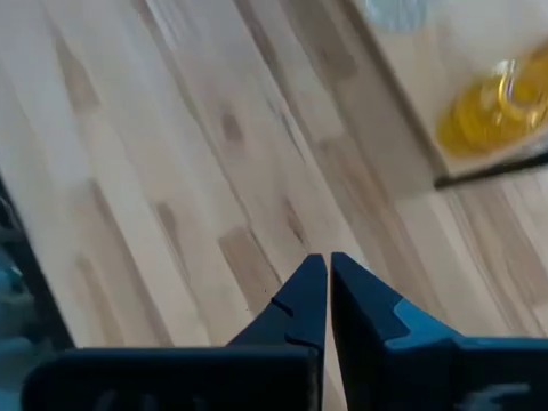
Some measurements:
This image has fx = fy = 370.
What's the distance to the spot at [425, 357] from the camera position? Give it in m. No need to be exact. 0.05 meters
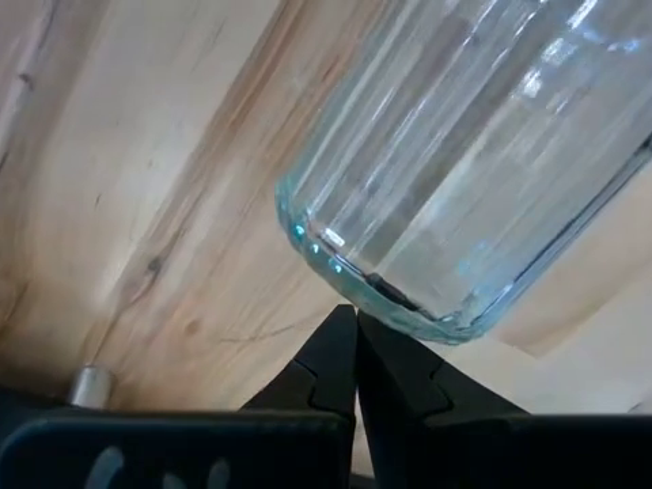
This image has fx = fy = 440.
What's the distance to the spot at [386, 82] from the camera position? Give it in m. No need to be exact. 0.12 meters
